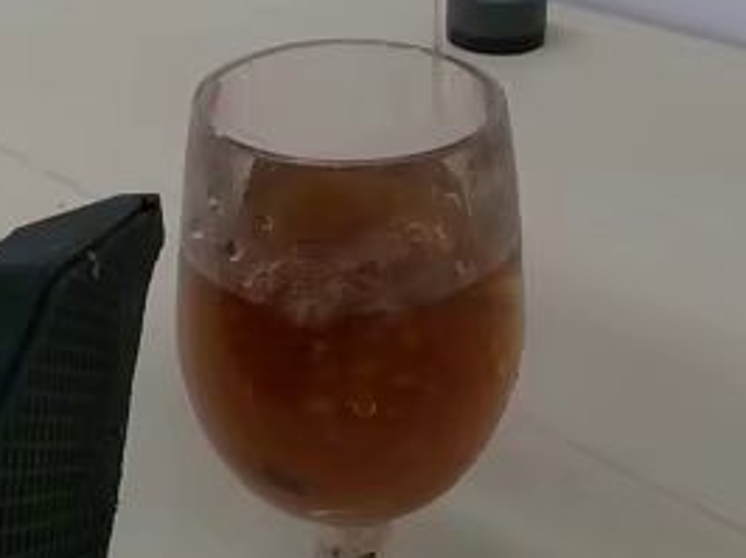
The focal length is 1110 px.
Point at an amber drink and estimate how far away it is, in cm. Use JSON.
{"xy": [346, 379], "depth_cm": 20.5}
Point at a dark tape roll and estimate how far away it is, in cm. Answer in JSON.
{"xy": [492, 12], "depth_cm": 68.3}
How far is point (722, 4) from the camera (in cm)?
68.4
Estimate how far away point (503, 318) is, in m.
0.23
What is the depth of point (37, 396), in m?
0.07
